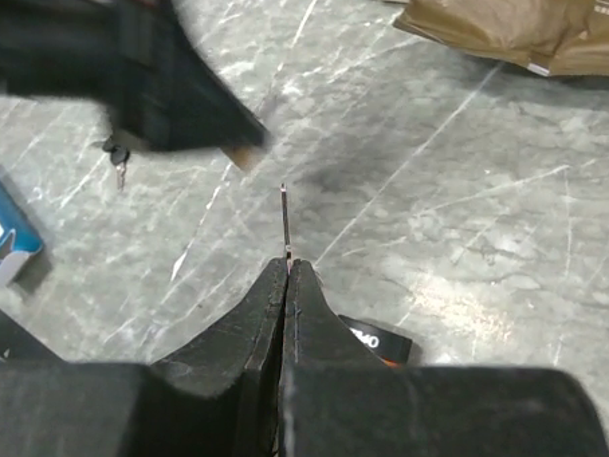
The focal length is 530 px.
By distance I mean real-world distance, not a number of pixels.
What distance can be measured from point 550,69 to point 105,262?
1.285 ft

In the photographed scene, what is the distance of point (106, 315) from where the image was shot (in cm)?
45.5

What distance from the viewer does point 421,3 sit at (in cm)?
34.4

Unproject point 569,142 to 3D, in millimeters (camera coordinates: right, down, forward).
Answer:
(161, -52, 315)

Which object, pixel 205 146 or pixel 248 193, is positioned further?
pixel 248 193

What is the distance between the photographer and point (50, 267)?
0.519 metres

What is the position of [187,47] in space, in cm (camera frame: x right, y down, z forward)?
(-6.4, -9.9, 28.4)

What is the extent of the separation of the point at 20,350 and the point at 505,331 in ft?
1.424

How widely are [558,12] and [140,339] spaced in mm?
375

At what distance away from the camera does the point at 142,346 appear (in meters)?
0.421

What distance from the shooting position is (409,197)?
0.354 meters

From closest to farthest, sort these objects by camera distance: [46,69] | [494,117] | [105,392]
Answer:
[105,392] → [46,69] → [494,117]

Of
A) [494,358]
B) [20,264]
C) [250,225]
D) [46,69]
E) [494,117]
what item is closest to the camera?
[46,69]

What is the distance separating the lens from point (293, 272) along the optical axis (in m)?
0.132

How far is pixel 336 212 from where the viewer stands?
0.379m

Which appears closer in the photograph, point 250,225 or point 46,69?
point 46,69

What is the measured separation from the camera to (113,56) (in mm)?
267

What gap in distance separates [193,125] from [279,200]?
0.376ft

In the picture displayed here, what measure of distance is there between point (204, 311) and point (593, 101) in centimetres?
30.2

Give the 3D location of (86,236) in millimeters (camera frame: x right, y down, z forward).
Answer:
(-210, 7, 510)

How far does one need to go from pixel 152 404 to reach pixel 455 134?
0.346 meters

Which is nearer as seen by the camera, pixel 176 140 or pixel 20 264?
pixel 176 140

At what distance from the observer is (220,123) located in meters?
0.320
